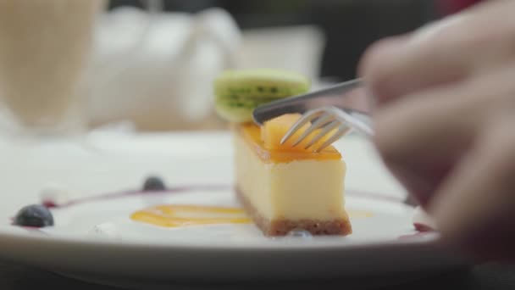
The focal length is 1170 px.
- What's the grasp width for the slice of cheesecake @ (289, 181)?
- About 1.5 inches.
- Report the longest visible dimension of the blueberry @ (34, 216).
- About 0.5 inches.
